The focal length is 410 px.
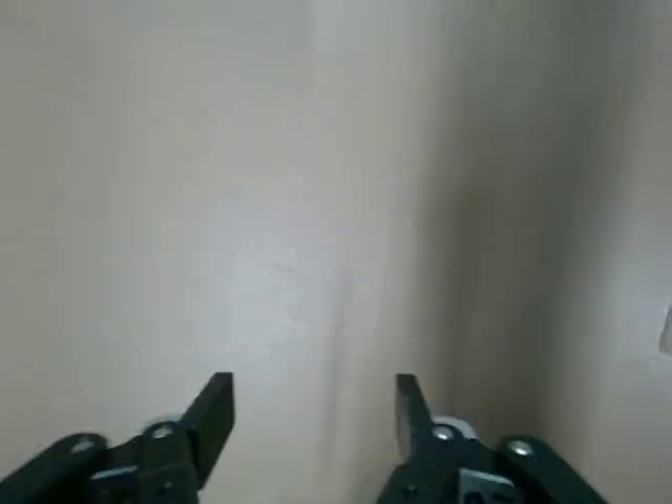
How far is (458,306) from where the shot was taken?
636 mm

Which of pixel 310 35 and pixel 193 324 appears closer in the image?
pixel 310 35

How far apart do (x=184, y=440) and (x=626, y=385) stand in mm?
743

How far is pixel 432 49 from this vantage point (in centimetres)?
59.1

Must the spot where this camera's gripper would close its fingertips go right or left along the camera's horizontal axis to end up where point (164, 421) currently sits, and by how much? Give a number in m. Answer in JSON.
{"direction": "left", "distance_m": 0.041}

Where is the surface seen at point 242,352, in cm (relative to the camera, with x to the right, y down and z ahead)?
(-15.6, 15.4, 66.2)

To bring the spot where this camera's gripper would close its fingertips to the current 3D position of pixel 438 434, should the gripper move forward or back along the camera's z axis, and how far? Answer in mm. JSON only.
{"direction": "back", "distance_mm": 46}

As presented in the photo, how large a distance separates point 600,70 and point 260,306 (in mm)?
615

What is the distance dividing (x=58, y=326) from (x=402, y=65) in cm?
69.0

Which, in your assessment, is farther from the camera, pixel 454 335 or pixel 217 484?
pixel 217 484

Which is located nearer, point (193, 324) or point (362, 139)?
point (362, 139)

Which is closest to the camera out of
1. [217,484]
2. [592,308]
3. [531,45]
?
[531,45]

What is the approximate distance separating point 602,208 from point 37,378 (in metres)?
0.953

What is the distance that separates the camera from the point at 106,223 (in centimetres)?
64.5

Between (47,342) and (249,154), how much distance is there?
464mm

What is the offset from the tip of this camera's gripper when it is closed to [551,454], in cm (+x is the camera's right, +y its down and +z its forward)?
(5.8, -0.5, -6.1)

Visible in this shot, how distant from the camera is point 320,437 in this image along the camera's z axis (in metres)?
0.674

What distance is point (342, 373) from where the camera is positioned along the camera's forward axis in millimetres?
658

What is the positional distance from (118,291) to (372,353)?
423 mm

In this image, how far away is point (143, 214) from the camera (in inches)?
25.21

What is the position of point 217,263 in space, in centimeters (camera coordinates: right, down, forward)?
(-19.0, 0.8, 64.5)

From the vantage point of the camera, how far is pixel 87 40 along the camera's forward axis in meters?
0.612

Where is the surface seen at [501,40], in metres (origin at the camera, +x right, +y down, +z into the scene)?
(0.237, -0.315, 0.585)

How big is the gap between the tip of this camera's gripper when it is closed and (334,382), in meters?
0.527

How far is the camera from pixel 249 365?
66.4cm

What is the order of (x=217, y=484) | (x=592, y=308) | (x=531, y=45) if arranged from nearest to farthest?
(x=531, y=45) → (x=592, y=308) → (x=217, y=484)

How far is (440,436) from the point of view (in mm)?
100
